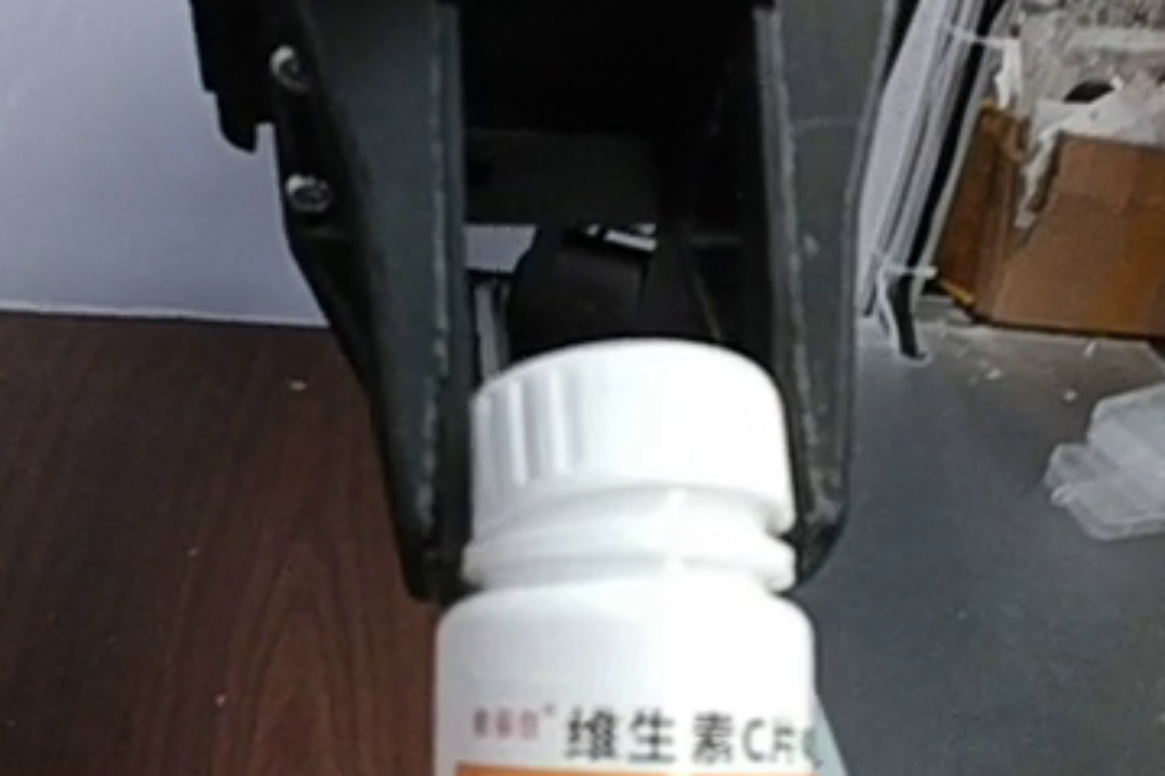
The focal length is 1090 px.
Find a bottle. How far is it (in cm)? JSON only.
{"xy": [624, 683], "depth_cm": 7.5}
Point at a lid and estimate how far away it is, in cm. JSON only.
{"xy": [631, 410], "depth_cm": 8.3}
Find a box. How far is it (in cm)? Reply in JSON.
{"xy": [1121, 248], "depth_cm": 75.9}
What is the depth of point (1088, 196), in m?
0.729
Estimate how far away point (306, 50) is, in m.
0.102
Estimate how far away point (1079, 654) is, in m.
0.498
